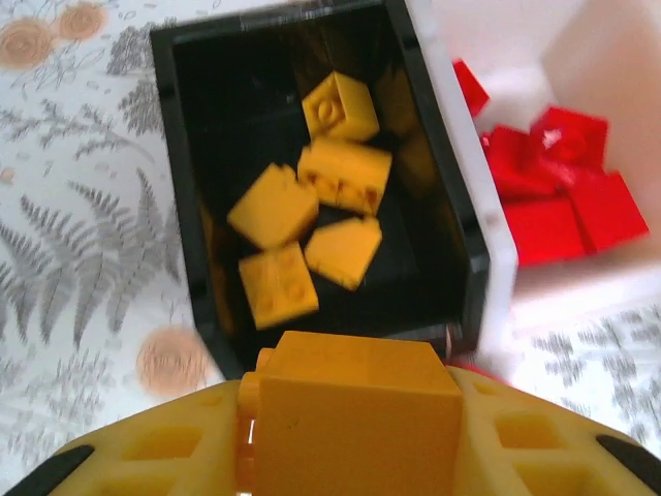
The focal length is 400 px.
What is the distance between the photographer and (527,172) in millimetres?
210

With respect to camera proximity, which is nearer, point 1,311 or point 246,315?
point 246,315

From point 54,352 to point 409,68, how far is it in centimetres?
24.5

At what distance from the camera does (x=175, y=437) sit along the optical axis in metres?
0.068

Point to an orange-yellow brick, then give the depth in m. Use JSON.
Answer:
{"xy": [356, 398], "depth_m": 0.069}

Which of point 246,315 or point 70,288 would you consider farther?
point 70,288

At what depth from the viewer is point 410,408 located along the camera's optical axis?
7.0cm

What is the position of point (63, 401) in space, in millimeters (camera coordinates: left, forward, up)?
(151, 223, -85)

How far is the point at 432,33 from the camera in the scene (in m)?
0.184

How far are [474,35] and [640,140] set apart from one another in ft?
0.341

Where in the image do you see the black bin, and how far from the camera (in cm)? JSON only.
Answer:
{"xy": [181, 176], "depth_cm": 16.8}

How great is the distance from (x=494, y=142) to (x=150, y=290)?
0.698 ft

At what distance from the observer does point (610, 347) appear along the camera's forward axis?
0.231 metres

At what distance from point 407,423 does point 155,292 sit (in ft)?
0.668

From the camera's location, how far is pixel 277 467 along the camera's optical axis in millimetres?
70

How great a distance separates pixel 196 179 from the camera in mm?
172

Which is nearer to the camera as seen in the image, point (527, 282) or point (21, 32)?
point (527, 282)

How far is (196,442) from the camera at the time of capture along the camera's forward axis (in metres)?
0.069

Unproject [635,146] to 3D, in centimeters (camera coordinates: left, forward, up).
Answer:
(-16.0, 21.1, 5.4)
